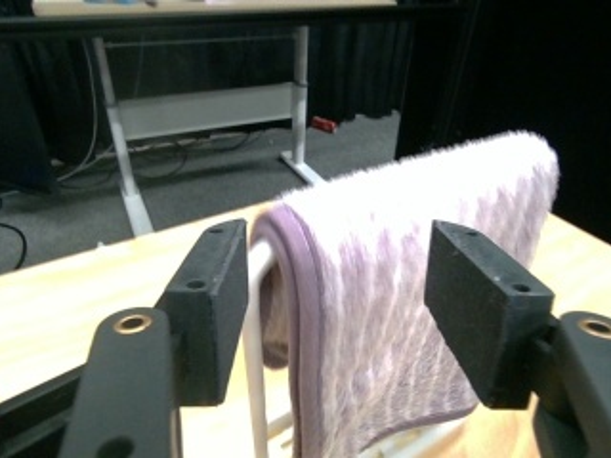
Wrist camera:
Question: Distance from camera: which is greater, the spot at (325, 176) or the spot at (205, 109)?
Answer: the spot at (325, 176)

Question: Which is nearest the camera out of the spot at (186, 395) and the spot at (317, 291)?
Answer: the spot at (186, 395)

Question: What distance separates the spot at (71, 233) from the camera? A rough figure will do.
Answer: roughly 1.5 m

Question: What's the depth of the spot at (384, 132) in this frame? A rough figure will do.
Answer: roughly 2.4 m

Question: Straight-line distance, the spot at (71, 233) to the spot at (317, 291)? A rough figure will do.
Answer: roughly 1.6 m

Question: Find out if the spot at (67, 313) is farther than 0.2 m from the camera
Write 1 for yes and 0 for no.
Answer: 1

